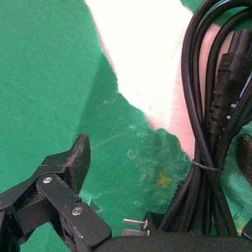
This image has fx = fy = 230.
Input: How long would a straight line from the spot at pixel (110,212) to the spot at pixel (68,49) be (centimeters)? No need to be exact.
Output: roughly 14 cm
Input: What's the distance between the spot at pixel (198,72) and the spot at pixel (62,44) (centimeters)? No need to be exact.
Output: Best guess: 11 cm.
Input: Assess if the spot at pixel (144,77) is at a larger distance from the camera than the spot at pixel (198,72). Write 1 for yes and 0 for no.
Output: 1
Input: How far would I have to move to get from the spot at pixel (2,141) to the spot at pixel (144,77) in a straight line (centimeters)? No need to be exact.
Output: 16 cm
